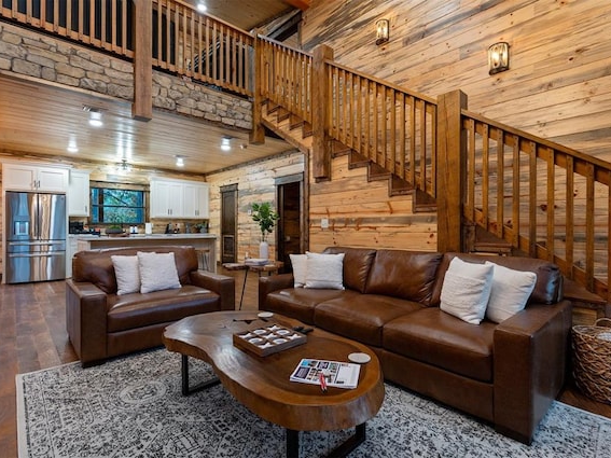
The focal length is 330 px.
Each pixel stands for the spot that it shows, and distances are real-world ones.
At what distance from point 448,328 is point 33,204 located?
7.46 metres

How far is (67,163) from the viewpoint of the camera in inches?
268

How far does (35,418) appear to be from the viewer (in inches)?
75.2

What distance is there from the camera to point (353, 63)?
501 centimetres

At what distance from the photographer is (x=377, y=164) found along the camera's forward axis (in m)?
3.54

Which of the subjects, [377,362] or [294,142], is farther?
[294,142]

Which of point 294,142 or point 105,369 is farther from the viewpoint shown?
point 294,142

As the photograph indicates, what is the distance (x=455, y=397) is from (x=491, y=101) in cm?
302

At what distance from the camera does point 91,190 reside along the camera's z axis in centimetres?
784

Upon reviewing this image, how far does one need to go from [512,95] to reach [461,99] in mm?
886

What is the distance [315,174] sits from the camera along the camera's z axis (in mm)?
4191

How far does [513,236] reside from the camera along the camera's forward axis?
2.63m

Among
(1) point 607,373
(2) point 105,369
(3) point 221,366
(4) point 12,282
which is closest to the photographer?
(3) point 221,366

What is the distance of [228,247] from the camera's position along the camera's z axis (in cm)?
852

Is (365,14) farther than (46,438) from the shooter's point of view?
Yes

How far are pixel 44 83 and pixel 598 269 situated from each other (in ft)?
18.6

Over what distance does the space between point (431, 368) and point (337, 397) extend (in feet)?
3.20

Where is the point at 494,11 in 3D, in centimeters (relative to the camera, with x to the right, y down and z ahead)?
(200, -231, 352)

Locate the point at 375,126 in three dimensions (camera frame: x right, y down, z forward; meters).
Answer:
(0.72, -1.05, 3.43)

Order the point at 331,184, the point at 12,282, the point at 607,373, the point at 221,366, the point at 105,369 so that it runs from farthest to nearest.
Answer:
the point at 12,282
the point at 331,184
the point at 105,369
the point at 607,373
the point at 221,366

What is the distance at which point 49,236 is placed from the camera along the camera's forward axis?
255 inches

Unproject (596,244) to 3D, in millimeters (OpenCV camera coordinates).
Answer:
(2532, 132, 2880)

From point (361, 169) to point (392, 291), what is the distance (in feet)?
4.78
